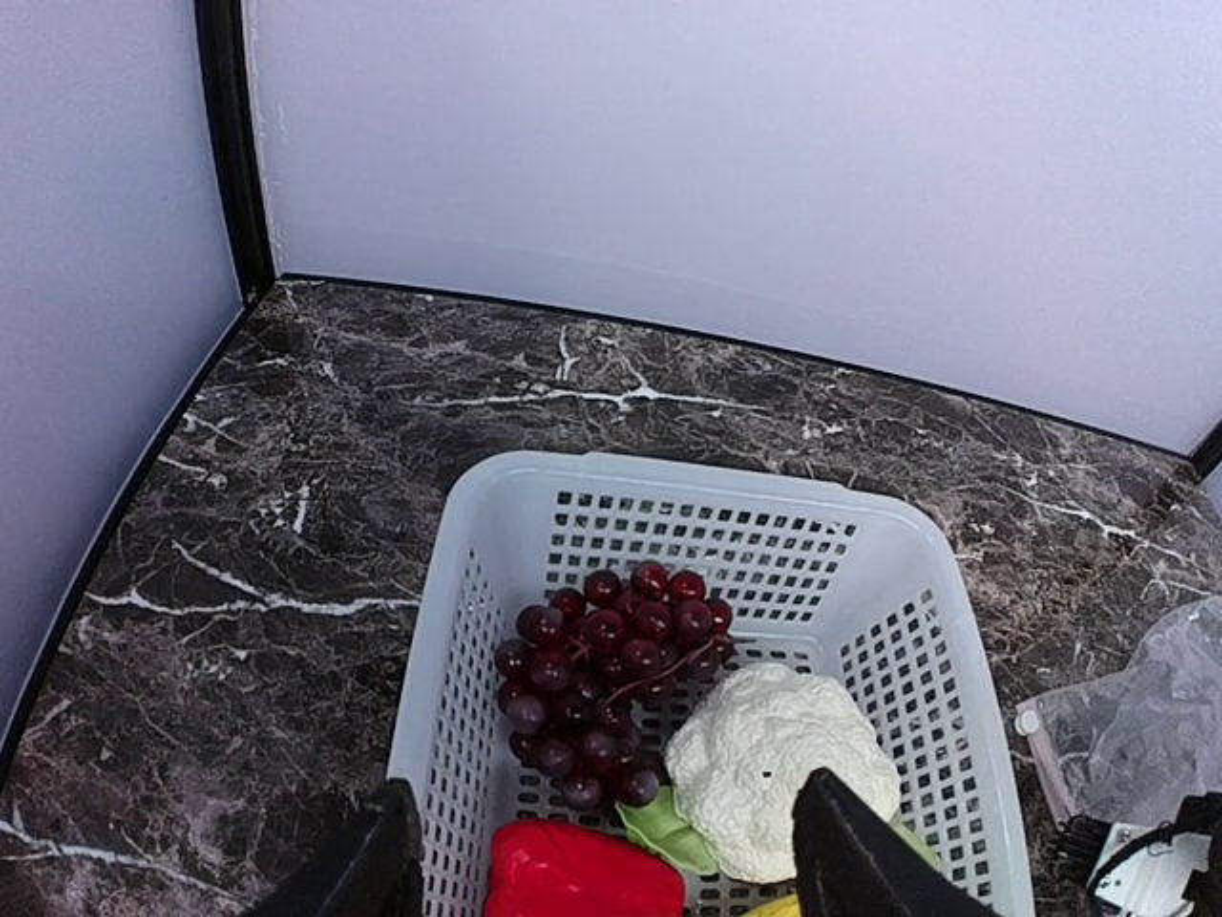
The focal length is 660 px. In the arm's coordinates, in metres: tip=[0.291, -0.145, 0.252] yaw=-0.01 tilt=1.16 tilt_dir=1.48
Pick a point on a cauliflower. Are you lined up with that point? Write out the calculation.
Cauliflower: pixel (774, 725)
Spot straight below the gripper: (529, 891)
Gap right in the picture: about 0.107 m
Gap up in the picture: about 0.074 m
Picture right, in the arm's axes = (cos(yaw), sin(yaw)) = (cos(-0.01), sin(-0.01)) = (1.000, -0.010)
Picture up, in the arm's axes = (-sin(yaw), cos(yaw)) = (0.010, 1.000)
Move = gap right * picture right + gap up * picture up = 0.107 * (1.000, -0.010) + 0.074 * (0.010, 1.000) = (0.108, 0.073) m
Goal = tip + move = (0.291, -0.145) + (0.108, 0.073) = (0.399, -0.072) m
Length of the move = sqrt(0.108^2 + 0.073^2) = 0.130 m
Lined up (within 0.02 m)? 0.130 >= 0.02, so no
